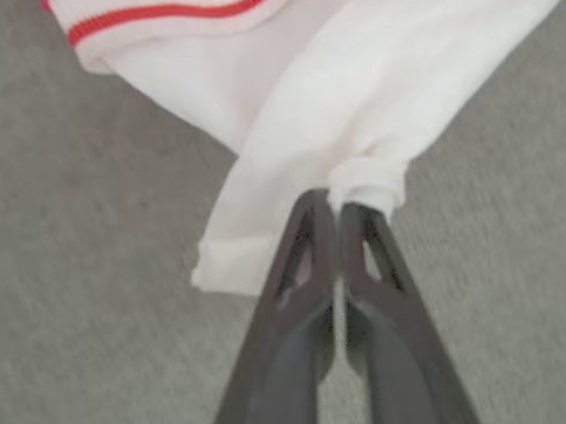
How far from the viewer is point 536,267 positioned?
0.186 meters

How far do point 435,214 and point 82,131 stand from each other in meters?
0.112

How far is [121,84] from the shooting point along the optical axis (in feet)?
0.593

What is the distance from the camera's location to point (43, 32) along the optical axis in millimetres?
180

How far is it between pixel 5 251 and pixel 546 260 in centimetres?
16.9

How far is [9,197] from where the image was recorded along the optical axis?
18.4 cm

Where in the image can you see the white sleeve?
[413,53]

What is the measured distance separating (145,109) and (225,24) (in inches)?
1.81

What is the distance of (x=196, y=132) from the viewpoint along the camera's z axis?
0.595 ft

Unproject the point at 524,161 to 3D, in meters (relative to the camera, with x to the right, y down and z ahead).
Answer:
(0.078, -0.016, 0.180)

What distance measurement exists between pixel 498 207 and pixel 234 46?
98 mm

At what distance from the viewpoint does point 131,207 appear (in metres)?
0.184

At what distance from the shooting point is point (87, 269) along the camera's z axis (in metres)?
0.186

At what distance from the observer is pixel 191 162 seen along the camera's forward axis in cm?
18.2

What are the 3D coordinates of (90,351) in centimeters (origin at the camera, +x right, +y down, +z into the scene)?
(-5.7, 4.1, 18.8)
